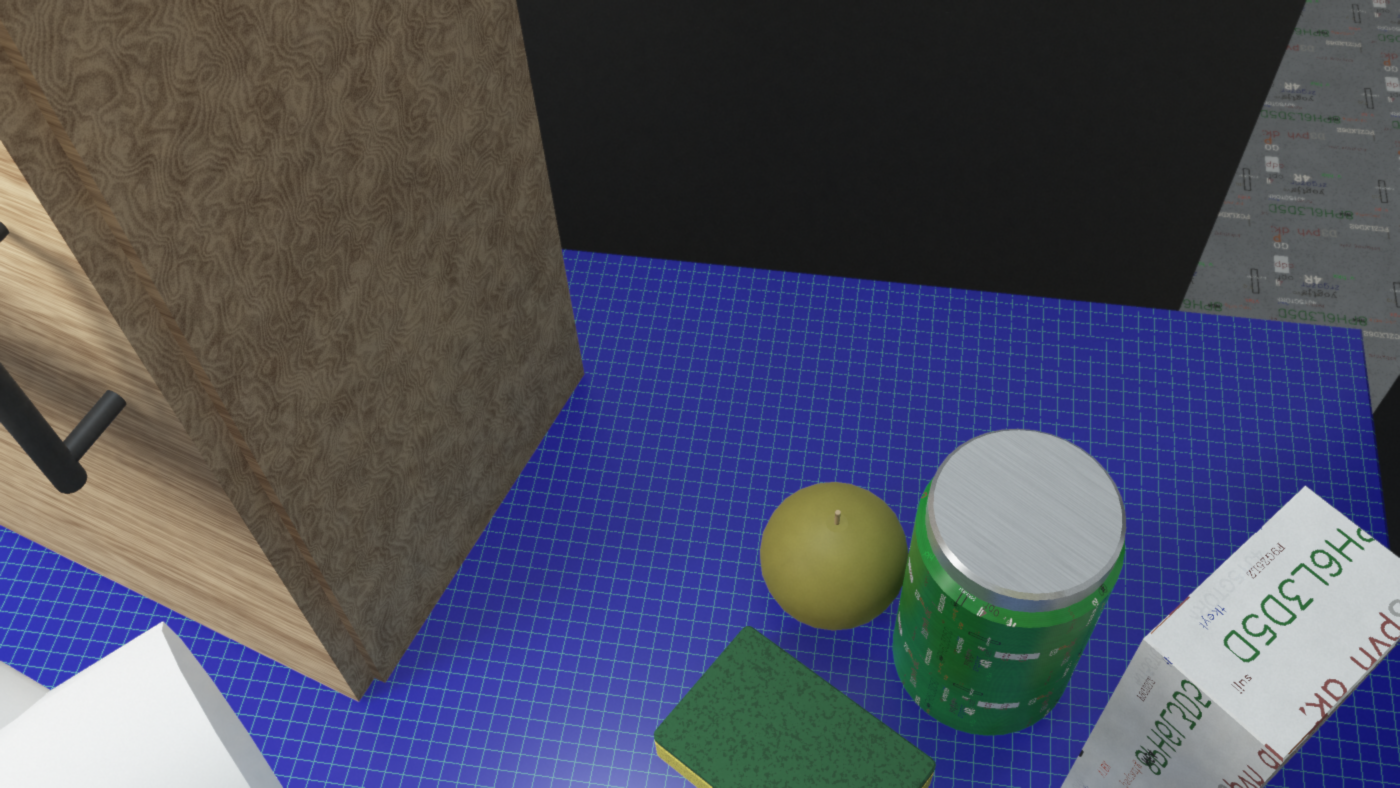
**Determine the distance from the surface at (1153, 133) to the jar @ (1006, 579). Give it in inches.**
I'd say 27.5 inches.

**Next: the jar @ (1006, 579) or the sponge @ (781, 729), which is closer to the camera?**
The jar is in front.

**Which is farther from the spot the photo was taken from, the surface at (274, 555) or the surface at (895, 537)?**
I'd go with the surface at (895, 537).

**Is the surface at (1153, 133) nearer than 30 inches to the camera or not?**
no

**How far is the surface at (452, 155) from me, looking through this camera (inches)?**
The camera is 22.2 inches from the surface at (452, 155).

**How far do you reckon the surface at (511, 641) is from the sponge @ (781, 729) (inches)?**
~5.8 inches

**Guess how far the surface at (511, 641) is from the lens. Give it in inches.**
27.5 inches from the camera.

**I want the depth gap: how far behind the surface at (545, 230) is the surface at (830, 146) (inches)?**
The gap is 21.0 inches.

